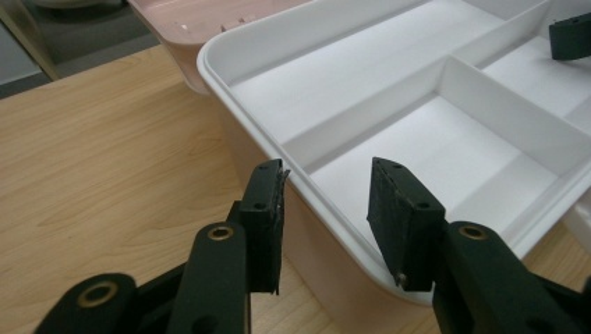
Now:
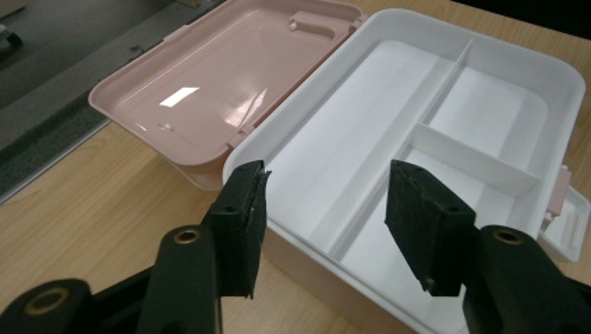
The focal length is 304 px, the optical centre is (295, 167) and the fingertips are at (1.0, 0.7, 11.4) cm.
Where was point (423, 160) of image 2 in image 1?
[445, 110]
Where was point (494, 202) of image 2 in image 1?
[524, 176]
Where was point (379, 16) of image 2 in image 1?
out of view
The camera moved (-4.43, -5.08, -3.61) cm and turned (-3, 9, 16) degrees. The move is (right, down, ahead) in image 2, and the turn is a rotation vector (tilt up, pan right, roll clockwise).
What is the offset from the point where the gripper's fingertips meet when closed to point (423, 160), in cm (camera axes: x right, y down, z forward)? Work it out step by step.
Match in image 1: (445, 110)
Lens distortion: small
Without the rotation = (445, 110) rotated by (3, -9, -16) degrees = (369, 66)
Disparity in y = 66 - 160 = -94 px
Pixels from centre = 66 - 167 = -101 px
Depth = (focal length × move down - pixels from centre × move ahead) / disparity = (304 × (-5.08) - (-101) × (-3.61)) / (-94) = (-1544.32 - 364.61) / (-94) = -1908.93 / (-94) = 20.3 cm
Right of the camera = (x - centre x) × depth / focal length = (423 - 295) × 20.3 / 304 = 8.5 cm
Down from the camera = (y - centre y) × depth / focal length = (160 - 167) × 20.3 / 304 = -0.5 cm
From the fingertips = (right, down, depth) - fingertips = (8.5, -0.5, 20.3) - (1.0, 0.7, 11.4) = (7.5, -1.2, 8.9) cm
Between the fingers? no
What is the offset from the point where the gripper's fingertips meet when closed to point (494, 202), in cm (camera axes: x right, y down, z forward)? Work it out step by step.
Match in image 1: (524, 176)
Lens distortion: small
Without the rotation = (524, 176) rotated by (3, -9, -16) degrees = (450, 109)
Disparity in y = 109 - 202 = -93 px
Pixels from centre = 109 - 167 = -58 px
Depth = (focal length × move down - pixels from centre × move ahead) / disparity = (304 × (-5.08) - (-58) × (-3.61)) / (-93) = (-1544.32 - 209.38) / (-93) = -1753.7 / (-93) = 18.9 cm
Right of the camera = (x - centre x) × depth / focal length = (494 - 295) × 18.9 / 304 = 12.4 cm
Down from the camera = (y - centre y) × depth / focal length = (202 - 167) × 18.9 / 304 = 2.2 cm
From the fingertips = (right, down, depth) - fingertips = (12.4, 2.2, 18.9) - (1.0, 0.7, 11.4) = (11.4, 1.5, 7.5) cm
Between the fingers? no
